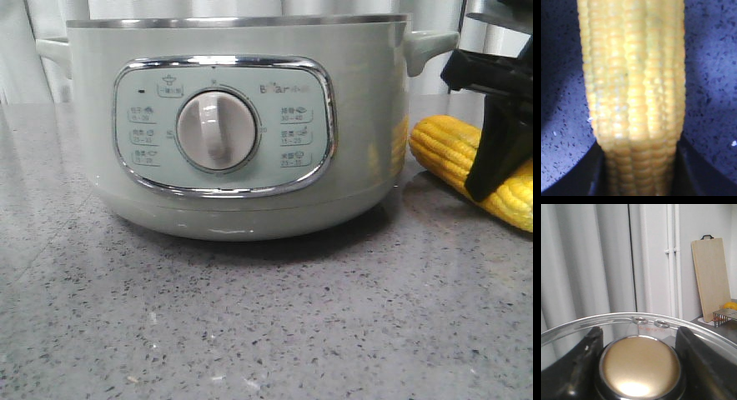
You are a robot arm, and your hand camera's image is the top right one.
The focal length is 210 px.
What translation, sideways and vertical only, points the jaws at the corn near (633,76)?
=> 0.002 m left, 0.048 m up.
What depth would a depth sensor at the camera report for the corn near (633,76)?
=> 0.079 m.
